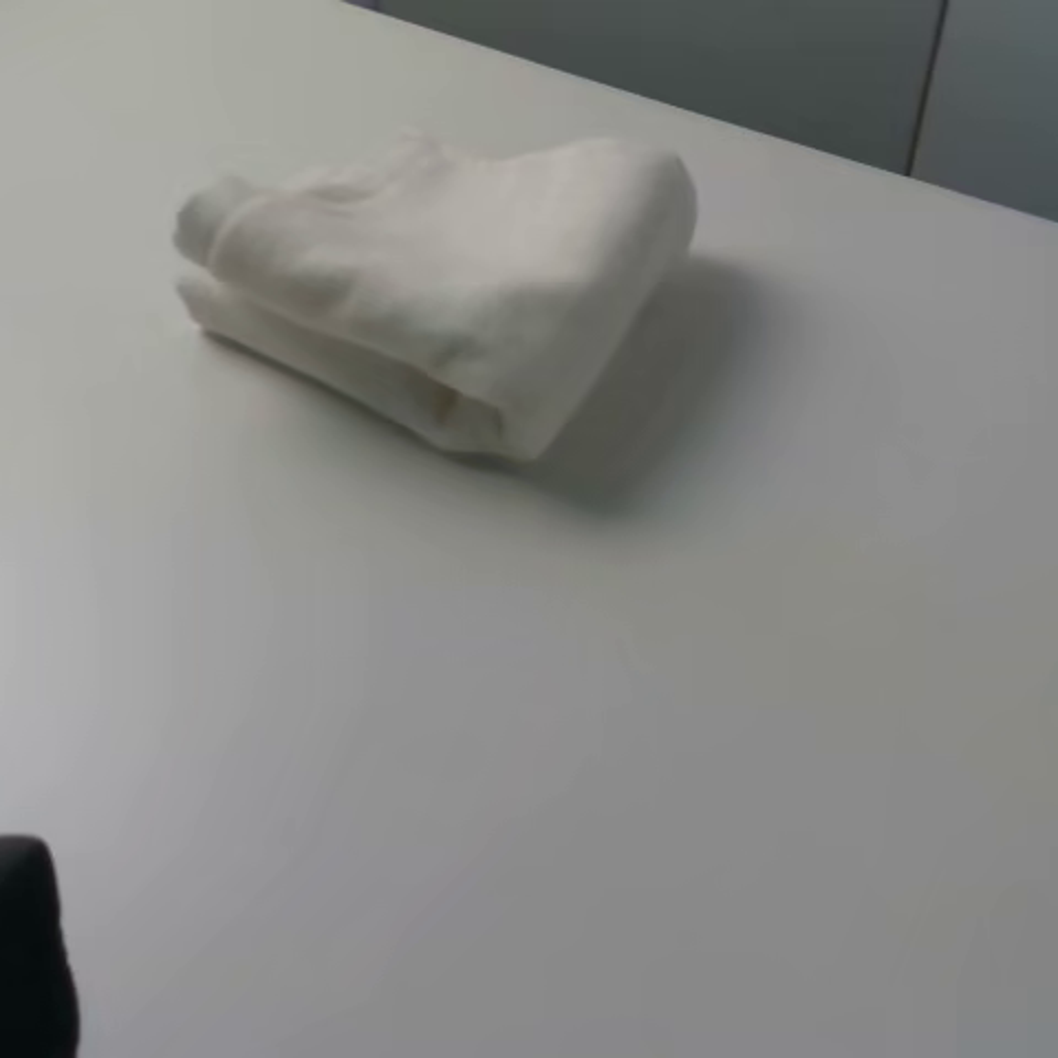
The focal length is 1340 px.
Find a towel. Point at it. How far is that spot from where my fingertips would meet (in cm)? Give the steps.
Where the fingertips would meet: pixel (566, 867), depth ≈ 12.0 cm
Towel: pixel (452, 287), depth ≈ 51.2 cm
Ahead = object depth - fingertip depth = 51.2 - 12.0 = 39.2 cm
Right of the fingertips ≈ -3.5 cm
Down from the fingertips ≈ -12.4 cm
Distance = sqrt(ahead^2 + right^2 + down^2) = sqrt(39.2^2 + (-3.5)^2 + (-12.4)^2) = 41.3 cm
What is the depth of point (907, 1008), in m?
0.39
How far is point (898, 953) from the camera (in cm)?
39.6
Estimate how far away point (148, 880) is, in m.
0.41
